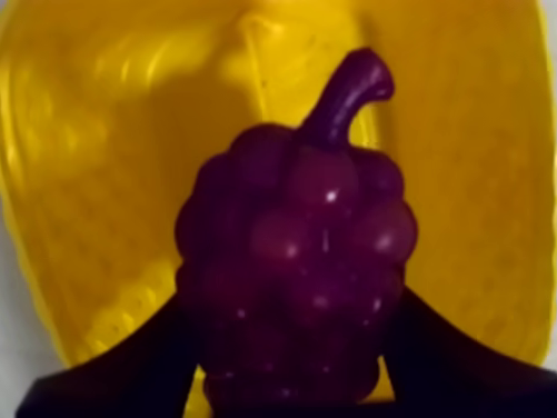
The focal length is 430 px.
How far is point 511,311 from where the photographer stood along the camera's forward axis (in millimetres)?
154

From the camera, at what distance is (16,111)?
13.4 centimetres

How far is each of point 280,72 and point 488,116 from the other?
0.114 m

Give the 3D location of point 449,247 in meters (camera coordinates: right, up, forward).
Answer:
(0.082, -0.018, 0.195)

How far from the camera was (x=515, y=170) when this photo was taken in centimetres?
14.3

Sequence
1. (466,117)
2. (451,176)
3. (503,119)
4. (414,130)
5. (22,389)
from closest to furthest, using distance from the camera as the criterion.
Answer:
(503,119) → (466,117) → (451,176) → (414,130) → (22,389)

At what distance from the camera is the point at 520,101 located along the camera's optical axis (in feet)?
0.428

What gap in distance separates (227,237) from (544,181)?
10.9cm

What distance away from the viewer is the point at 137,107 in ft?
0.719

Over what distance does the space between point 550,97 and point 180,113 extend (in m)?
0.181

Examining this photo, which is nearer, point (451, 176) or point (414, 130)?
point (451, 176)

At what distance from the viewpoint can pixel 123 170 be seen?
0.211 meters

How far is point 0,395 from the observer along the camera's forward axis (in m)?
0.303

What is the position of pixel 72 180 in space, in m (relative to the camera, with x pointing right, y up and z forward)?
(-0.090, 0.013, 0.173)

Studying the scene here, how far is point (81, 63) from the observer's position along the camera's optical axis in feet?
0.556

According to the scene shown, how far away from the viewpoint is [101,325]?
173 mm

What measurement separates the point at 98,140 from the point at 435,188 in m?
0.165

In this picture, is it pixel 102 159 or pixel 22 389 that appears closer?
pixel 102 159

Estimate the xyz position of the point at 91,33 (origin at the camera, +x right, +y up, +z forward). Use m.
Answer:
(-0.081, 0.076, 0.163)

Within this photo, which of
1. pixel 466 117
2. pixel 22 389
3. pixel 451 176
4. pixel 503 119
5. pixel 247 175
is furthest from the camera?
pixel 22 389

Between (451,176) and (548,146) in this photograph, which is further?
(451,176)

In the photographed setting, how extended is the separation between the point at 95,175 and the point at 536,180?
0.186 m

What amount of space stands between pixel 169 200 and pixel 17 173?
0.353 ft
